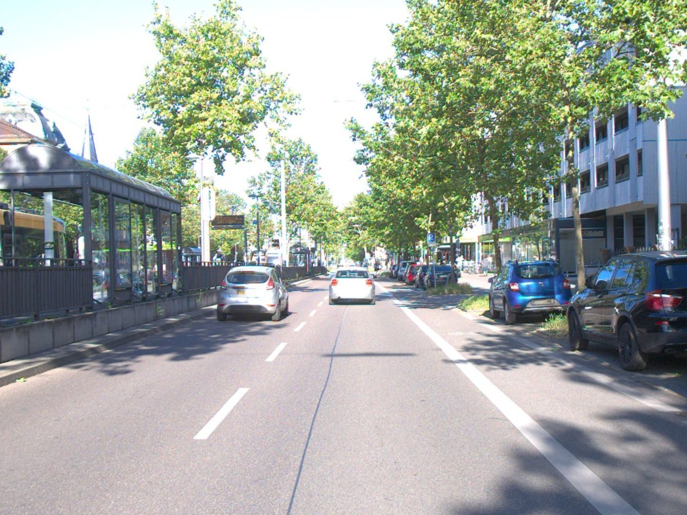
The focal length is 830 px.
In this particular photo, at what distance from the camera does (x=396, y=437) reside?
24.2ft

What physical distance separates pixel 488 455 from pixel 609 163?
47348 mm

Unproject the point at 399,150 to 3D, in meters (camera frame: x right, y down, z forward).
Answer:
(1.87, -3.40, 27.58)

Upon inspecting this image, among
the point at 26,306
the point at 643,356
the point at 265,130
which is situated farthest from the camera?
the point at 265,130

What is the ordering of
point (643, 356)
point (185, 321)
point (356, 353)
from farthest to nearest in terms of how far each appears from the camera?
point (185, 321), point (356, 353), point (643, 356)

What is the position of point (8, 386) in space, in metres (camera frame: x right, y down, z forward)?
(-4.15, 1.53, 10.42)

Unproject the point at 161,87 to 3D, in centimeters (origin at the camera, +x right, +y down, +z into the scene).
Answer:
(-692, -616, 3185)

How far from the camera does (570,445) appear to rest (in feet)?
22.9

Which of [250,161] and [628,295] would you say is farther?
[250,161]

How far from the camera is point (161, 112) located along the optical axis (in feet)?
109

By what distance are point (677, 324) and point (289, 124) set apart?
24.8 m

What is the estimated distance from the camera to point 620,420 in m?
8.07

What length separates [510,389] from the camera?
10063 mm

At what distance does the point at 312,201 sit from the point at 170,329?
53.6 metres

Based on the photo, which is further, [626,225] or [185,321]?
[626,225]

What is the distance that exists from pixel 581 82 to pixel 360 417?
35.2 ft

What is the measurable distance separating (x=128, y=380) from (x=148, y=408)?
2.29 m

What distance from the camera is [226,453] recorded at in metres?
6.72

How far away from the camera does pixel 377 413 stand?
27.9 feet

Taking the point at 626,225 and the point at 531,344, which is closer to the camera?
the point at 531,344

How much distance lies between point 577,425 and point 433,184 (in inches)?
732

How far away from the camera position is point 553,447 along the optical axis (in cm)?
687

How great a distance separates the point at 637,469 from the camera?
6.11 metres
